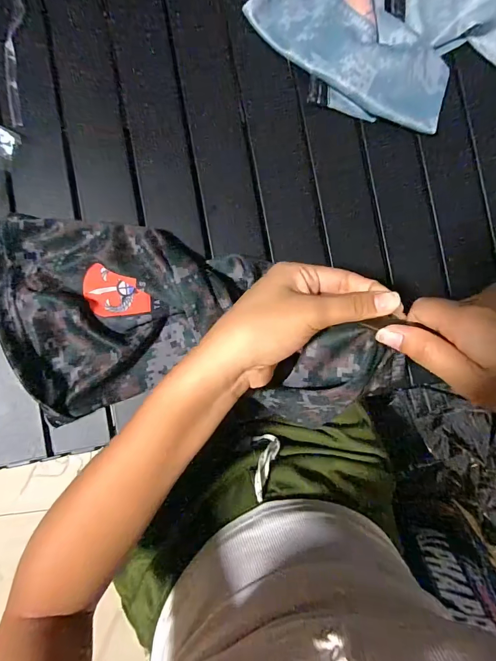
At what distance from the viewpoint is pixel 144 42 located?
334mm

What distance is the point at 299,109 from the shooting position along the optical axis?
0.345m

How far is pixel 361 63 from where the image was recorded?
0.323 meters

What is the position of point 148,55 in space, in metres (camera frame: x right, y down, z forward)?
(-0.099, -0.273, 0.335)

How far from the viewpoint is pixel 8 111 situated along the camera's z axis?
321 mm

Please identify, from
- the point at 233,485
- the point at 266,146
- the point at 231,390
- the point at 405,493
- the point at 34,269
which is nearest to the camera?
the point at 231,390

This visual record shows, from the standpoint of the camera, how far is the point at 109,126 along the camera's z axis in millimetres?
332

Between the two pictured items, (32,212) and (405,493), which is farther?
(405,493)

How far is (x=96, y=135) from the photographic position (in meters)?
0.331

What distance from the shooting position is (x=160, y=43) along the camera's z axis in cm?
33.5

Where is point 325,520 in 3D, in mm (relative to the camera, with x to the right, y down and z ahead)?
(72, 177, 335)

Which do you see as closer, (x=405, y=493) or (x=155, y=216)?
(x=155, y=216)

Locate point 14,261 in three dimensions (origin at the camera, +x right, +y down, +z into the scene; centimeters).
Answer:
(-21.1, -6.3, 30.8)

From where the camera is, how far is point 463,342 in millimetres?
191

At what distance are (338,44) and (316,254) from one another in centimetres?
19.9

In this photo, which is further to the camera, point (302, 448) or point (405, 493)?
point (405, 493)

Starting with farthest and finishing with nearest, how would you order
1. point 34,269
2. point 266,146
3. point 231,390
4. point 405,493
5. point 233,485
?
point 405,493, point 233,485, point 266,146, point 34,269, point 231,390

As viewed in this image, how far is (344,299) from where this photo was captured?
0.697 ft

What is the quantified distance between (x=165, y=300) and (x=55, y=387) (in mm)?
124

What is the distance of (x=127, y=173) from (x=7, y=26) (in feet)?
0.575

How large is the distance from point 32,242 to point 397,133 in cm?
37.3

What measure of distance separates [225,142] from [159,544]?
41.6cm

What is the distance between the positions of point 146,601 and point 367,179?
48.7 centimetres
